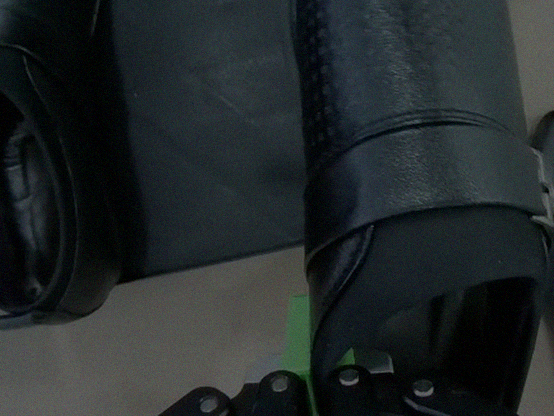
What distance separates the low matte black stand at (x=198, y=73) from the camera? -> I'd say 24.1cm.
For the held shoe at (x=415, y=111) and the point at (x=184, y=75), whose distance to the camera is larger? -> I'd go with the point at (x=184, y=75).
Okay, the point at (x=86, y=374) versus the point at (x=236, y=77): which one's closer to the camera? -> Pretty sure it's the point at (x=236, y=77).
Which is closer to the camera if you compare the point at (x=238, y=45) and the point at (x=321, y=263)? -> the point at (x=321, y=263)
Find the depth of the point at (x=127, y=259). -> 25.6cm, roughly.
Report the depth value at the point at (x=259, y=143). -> Its depth is about 24.7cm.
